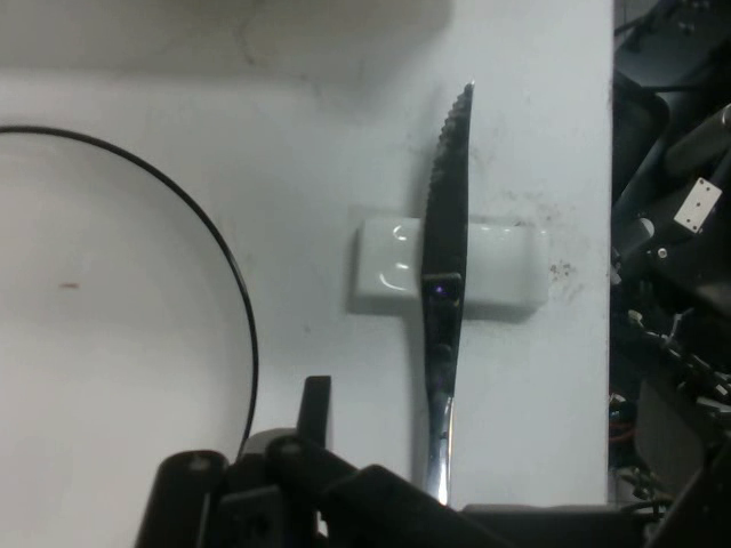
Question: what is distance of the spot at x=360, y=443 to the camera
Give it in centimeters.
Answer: 25.7 cm

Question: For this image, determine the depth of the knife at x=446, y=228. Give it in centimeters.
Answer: 24.7 cm

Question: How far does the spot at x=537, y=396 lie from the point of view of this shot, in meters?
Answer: 0.260 m

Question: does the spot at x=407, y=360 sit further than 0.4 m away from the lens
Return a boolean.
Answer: false

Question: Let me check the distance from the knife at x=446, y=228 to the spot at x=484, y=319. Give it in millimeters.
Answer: 41 mm

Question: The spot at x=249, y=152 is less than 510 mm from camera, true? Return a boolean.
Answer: true

